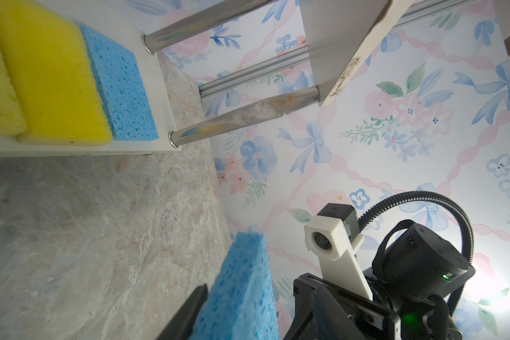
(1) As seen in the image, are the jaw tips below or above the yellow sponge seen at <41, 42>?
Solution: Below
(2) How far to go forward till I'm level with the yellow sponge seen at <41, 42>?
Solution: 5.8 inches
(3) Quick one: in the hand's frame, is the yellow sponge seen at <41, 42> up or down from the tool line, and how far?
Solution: 4.4 inches up
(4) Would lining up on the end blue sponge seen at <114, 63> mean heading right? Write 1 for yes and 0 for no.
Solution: 0
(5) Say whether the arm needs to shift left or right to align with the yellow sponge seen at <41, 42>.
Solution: Left
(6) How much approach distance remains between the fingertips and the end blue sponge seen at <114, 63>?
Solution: 9.1 inches
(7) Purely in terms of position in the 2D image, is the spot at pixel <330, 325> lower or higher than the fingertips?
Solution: Lower
